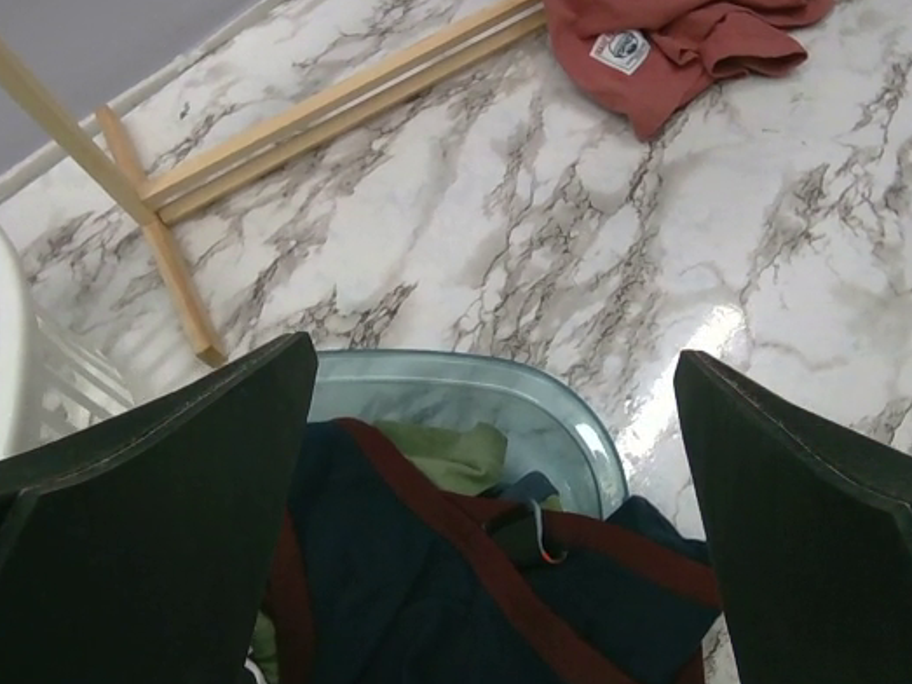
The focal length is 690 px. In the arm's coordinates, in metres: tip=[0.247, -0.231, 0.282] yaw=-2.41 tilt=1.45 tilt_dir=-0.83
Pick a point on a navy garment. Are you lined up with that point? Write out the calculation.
Navy garment: at (421, 606)
Spot straight below the gripper: (537, 549)
Error right in the picture ~ -0.056 m
Error up in the picture ~ -0.019 m
Picture right, in the arm's axes = (cos(yaw), sin(yaw)) = (cos(-2.41), sin(-2.41)) = (-0.744, -0.668)
Picture up, in the arm's axes = (-sin(yaw), cos(yaw)) = (0.668, -0.744)
Move = error right * picture right + error up * picture up = -0.056 * (-0.744, -0.668) + (-0.019) * (0.668, -0.744) = (0.029, 0.052) m
Goal = tip + move = (0.247, -0.231) + (0.029, 0.052) = (0.276, -0.179) m
Distance to move = sqrt(0.029**2 + 0.052**2) = 0.060 m
Lined up (within 0.02 m)? 0.060 >= 0.02, so no
